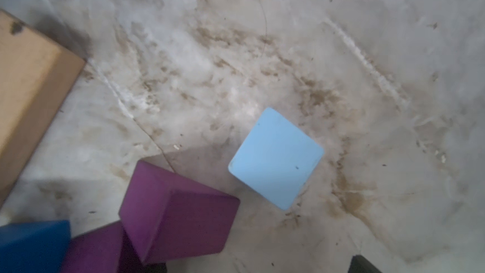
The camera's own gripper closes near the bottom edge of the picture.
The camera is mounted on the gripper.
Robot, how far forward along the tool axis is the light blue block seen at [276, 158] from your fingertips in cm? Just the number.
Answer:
0.7
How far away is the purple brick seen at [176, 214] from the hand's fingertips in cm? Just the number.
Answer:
4.8
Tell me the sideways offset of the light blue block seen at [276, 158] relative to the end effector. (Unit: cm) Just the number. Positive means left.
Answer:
-0.7
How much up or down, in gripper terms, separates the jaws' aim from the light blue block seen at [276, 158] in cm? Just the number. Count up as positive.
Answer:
5.4
